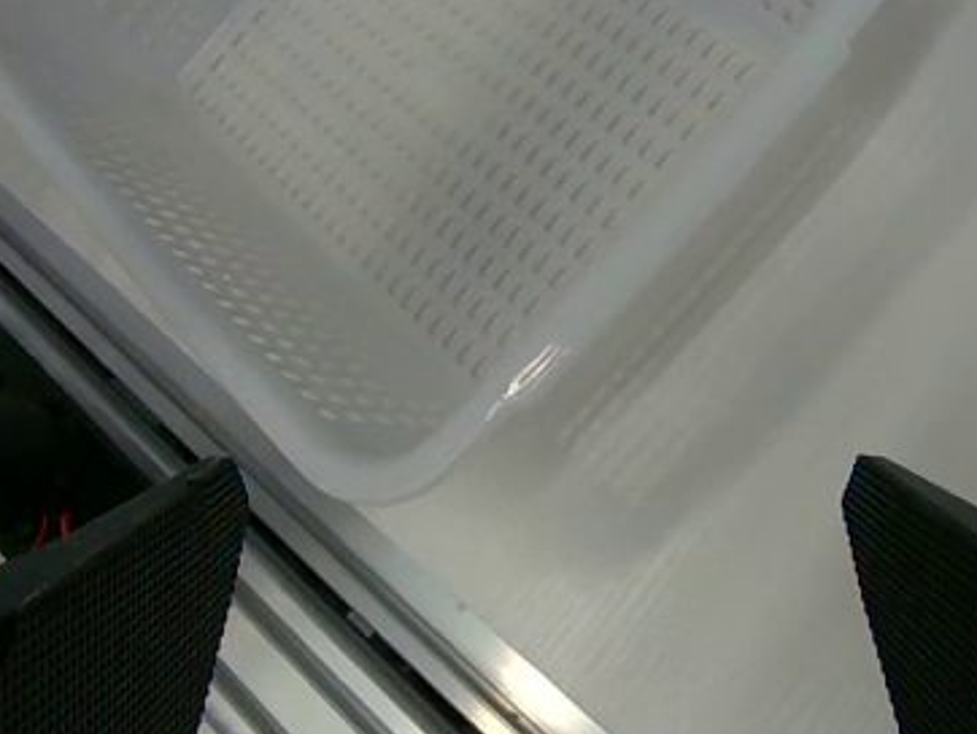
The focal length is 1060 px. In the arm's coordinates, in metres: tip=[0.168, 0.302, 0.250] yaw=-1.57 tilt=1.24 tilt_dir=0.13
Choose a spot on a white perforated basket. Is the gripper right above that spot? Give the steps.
White perforated basket: pixel (398, 9)
Spot straight below the gripper: (806, 625)
Offset right in the image ≈ -0.162 m
Offset up in the image ≈ 0.288 m
Image right, in the arm's axes = (cos(yaw), sin(yaw)) = (cos(-1.57), sin(-1.57)) = (0.001, -1.000)
Image up, in the arm's axes = (-sin(yaw), cos(yaw)) = (1.000, 0.001)
Move = offset right * image right + offset up * image up = -0.162 * (0.001, -1.000) + 0.288 * (1.000, 0.001) = (0.288, 0.162) m
New position = tip + move = (0.168, 0.302) + (0.288, 0.162) = (0.456, 0.464) m
Distance to move = sqrt(0.288^2 + 0.162^2) = 0.330 m
Lined up (within 0.02 m)? 0.330 >= 0.02, so no
